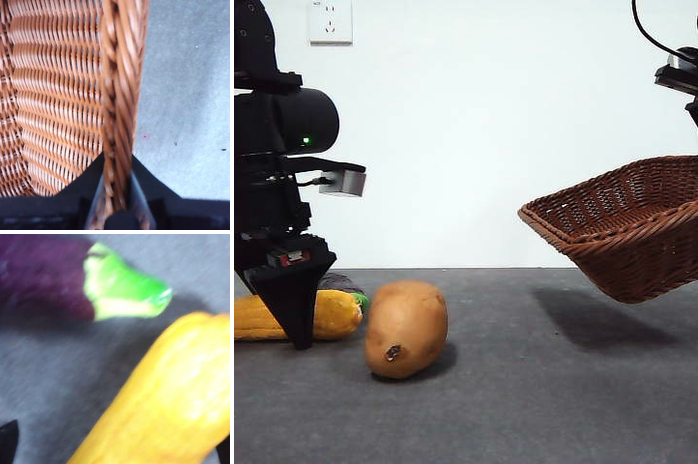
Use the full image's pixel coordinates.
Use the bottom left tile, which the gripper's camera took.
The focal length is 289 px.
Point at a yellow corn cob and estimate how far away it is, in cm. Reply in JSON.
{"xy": [162, 433], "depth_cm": 10.0}
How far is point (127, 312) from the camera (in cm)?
10.7
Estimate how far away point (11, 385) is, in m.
0.14
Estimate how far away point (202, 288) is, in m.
0.13
